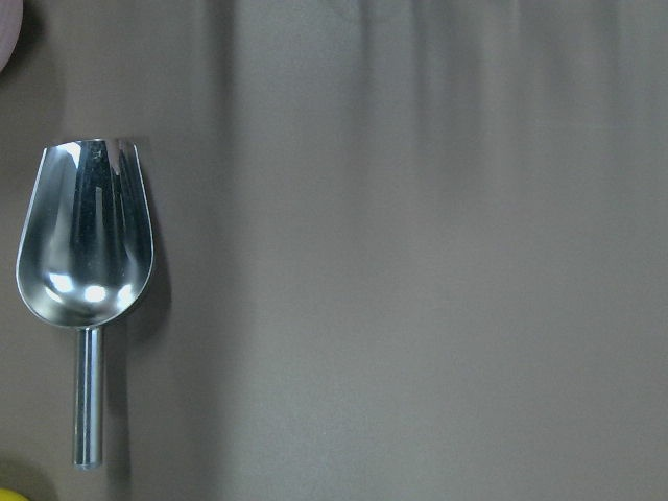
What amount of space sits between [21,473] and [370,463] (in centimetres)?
27.6

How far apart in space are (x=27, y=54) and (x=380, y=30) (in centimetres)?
28.2

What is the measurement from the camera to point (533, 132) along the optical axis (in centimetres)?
39.0

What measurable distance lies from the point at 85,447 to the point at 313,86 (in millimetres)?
310

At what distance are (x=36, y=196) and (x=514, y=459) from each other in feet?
1.379

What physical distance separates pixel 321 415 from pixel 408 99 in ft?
0.863

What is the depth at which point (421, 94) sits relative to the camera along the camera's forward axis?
38.9 centimetres

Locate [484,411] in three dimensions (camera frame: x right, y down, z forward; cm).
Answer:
(12.0, 13.1, 38.8)

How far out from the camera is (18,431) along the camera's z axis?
37.9 cm

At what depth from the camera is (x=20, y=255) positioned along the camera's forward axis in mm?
344

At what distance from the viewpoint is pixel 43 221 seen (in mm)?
351

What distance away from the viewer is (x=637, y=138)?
1.286ft

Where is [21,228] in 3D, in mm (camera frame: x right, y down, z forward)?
(-249, -16, 382)

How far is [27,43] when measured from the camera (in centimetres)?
38.3

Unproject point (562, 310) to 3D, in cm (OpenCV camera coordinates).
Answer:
(18.3, 5.0, 39.0)

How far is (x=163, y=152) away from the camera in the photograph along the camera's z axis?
0.384 m

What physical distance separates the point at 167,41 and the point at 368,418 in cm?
34.2

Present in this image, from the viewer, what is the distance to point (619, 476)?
38.9 cm
